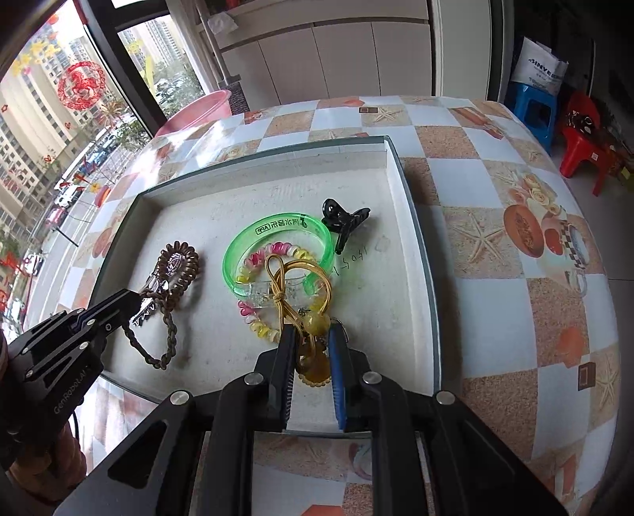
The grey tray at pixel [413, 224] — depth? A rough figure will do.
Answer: 13 centimeters
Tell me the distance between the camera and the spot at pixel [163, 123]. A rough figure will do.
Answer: 85 centimeters
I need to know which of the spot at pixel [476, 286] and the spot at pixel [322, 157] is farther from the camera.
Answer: the spot at pixel [322, 157]
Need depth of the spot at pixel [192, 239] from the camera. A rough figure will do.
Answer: 21 centimeters
